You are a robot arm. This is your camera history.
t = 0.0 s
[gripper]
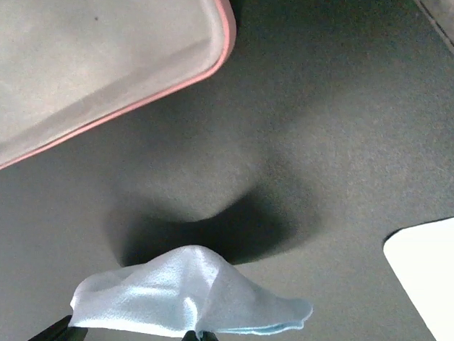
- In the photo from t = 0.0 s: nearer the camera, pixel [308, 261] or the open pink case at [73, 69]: the open pink case at [73, 69]
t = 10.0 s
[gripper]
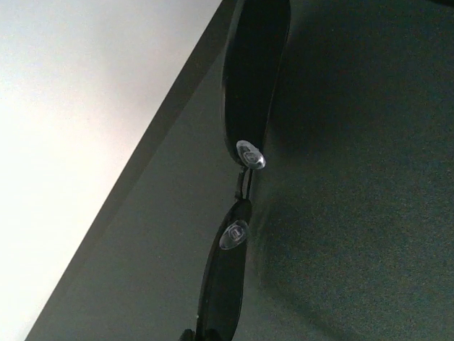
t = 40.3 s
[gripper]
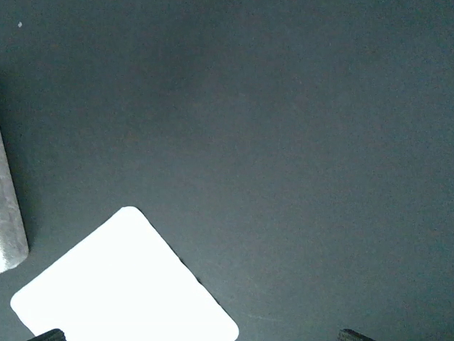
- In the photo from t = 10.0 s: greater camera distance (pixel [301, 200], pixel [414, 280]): pixel [301, 200]
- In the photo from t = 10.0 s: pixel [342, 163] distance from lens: 0.119 metres
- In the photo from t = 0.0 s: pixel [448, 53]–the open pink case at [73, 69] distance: 0.139 metres
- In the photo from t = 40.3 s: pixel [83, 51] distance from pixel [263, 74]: 0.136 metres
